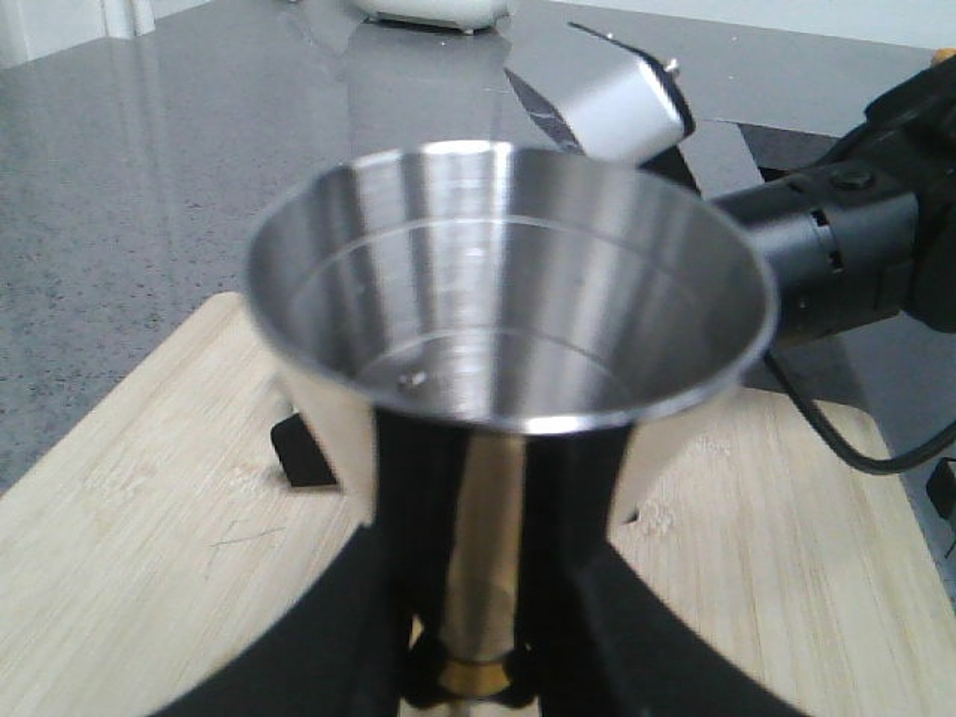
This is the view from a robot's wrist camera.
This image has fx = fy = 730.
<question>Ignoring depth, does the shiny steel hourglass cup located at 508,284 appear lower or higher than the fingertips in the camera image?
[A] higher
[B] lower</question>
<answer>A</answer>
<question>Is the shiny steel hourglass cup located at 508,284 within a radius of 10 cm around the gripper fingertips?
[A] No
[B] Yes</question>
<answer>B</answer>
